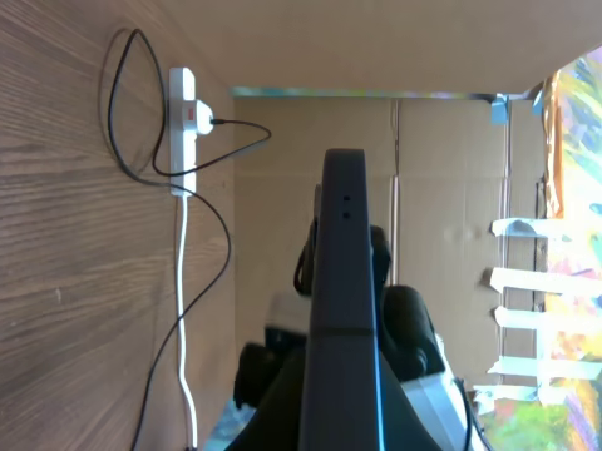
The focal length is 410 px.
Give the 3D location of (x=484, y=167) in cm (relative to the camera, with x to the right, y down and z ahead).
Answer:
(50.8, -16.1, 109.7)

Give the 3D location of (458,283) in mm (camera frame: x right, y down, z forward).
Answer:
(439, 163, 1113)

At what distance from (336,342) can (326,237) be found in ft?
0.09

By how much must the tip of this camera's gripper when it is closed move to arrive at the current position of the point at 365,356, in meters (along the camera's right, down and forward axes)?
(0.007, -0.010, -0.022)

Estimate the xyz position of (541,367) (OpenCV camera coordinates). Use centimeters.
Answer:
(68.5, 40.6, 111.5)

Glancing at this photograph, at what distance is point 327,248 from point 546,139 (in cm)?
122.6

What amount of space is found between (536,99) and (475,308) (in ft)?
1.99

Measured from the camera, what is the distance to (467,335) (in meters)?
1.12

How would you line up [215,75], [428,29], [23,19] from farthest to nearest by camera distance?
1. [215,75]
2. [428,29]
3. [23,19]

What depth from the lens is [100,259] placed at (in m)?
0.47

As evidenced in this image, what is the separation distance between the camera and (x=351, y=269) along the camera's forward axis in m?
0.09

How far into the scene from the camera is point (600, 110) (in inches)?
42.51

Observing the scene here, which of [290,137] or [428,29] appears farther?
[290,137]

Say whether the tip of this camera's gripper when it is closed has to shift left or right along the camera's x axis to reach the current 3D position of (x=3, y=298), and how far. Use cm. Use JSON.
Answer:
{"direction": "left", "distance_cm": 23.5}

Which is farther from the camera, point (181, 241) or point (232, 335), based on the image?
point (232, 335)

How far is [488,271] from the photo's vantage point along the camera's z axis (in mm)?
1108

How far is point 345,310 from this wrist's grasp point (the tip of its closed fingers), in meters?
0.02

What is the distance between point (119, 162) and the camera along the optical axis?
50.1 cm

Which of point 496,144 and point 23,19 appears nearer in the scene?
point 23,19

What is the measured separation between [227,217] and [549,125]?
2.997 feet

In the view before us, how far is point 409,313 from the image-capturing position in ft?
1.20

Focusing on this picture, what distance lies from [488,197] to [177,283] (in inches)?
33.45

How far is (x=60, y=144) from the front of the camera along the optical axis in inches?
15.47

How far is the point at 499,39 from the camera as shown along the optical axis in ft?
2.35

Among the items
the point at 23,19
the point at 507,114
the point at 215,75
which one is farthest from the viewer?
the point at 507,114

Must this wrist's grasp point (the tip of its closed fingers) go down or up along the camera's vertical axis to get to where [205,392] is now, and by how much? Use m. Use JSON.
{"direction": "down", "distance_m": 0.312}

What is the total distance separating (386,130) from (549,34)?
0.47 metres
